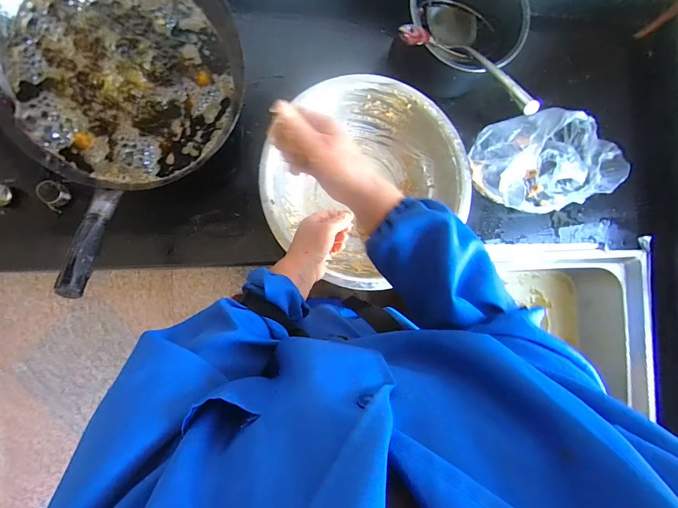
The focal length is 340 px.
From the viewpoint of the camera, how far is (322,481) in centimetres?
18.0

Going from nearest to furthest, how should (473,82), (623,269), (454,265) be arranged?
(454,265), (473,82), (623,269)

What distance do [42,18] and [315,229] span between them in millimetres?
527

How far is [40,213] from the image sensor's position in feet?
2.10

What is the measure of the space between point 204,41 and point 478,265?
533 mm

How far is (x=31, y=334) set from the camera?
123.7cm

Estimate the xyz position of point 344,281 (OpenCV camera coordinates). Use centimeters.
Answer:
(0.8, 4.7, 58.3)

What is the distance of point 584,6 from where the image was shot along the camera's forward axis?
2.738 ft

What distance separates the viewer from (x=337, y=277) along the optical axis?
57.6 centimetres

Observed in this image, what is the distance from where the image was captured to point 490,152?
28.03 inches

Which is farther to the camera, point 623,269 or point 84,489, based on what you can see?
point 623,269

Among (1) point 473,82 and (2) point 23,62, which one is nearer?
(2) point 23,62

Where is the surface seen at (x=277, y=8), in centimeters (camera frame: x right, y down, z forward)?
(-12.1, -47.9, 68.5)

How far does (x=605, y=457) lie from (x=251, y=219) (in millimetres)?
588

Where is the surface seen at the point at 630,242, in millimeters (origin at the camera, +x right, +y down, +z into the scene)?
(644, -23, 784)

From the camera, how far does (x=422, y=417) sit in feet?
0.77

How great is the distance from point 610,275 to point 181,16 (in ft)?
3.28

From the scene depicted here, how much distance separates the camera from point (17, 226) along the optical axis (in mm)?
629

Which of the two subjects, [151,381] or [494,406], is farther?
[151,381]

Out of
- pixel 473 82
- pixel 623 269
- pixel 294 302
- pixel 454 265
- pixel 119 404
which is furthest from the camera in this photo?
pixel 623 269

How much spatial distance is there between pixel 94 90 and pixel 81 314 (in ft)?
3.62

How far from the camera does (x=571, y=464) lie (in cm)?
19.8

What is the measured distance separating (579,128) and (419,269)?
592mm
